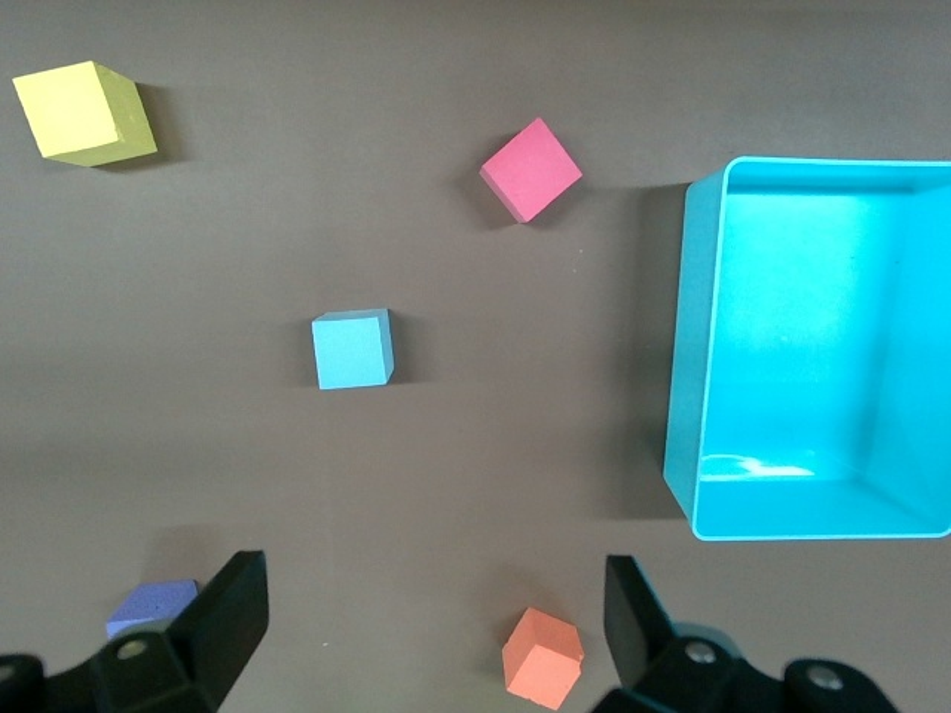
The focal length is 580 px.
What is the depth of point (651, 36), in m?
0.51
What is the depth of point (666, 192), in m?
0.54
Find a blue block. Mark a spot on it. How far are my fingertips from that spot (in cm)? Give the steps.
Where the fingertips would meet: at (441, 568), depth ≈ 16.4 cm
Blue block: at (351, 340), depth ≈ 48.7 cm
Forward = object depth − fingertip depth = 48.7 − 16.4 = 32.3 cm
Right of the fingertips ≈ -9.7 cm
Down from the fingertips ≈ -7.5 cm
Total distance = √(forward² + right² + down²) = √(32.3² + (-9.7)² + (-7.5)²) = 34.5 cm
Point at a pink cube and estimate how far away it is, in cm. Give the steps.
Location: (529, 171)
Edges: (500, 196), (561, 146)
Size in the image = √((561 − 500)² + (196 − 146)²) = 79 px
True size ≈ 6.3 cm
Distance from the camera = focal length × true size ÷ size in the image = 580 × 6.3 ÷ 79 = 46.3 cm
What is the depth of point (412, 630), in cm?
62.2
